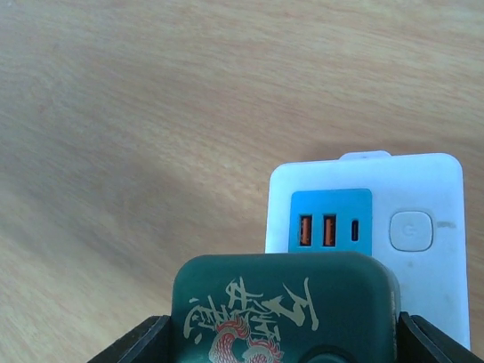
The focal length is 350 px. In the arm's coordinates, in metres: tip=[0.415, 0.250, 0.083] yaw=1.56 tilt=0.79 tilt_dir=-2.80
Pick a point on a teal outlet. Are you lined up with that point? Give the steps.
Teal outlet: pixel (331, 220)
Spot straight below the gripper: (284, 334)
Gap right in the picture ≈ 0.006 m
Gap up in the picture ≈ 0.041 m
Picture right, in the arm's axes = (cos(yaw), sin(yaw)) = (cos(1.56), sin(1.56)) = (0.011, 1.000)
Picture up, in the arm's axes = (-sin(yaw), cos(yaw)) = (-1.000, 0.011)
Move = gap right * picture right + gap up * picture up = 0.006 * (0.011, 1.000) + 0.041 * (-1.000, 0.011) = (-0.041, 0.006) m
New position = tip + move = (0.415, 0.250) + (-0.041, 0.006) = (0.374, 0.256) m
Distance to move = sqrt((-0.041)^2 + 0.006^2) = 0.041 m
Lined up (within 0.02 m)? 0.041 >= 0.02, so no
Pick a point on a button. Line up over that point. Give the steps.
Button: pixel (410, 227)
Spot straight below the gripper: (284, 334)
Gap right in the picture ≈ 0.036 m
Gap up in the picture ≈ 0.036 m
Picture right, in the arm's axes = (cos(yaw), sin(yaw)) = (cos(1.56), sin(1.56)) = (0.011, 1.000)
Picture up, in the arm's axes = (-sin(yaw), cos(yaw)) = (-1.000, 0.011)
Move = gap right * picture right + gap up * picture up = 0.036 * (0.011, 1.000) + 0.036 * (-1.000, 0.011) = (-0.036, 0.036) m
New position = tip + move = (0.415, 0.250) + (-0.036, 0.036) = (0.379, 0.286) m
Distance to move = sqrt((-0.036)^2 + 0.036^2) = 0.051 m
Lined up already (within 0.02 m)? 0.051 >= 0.02, so no
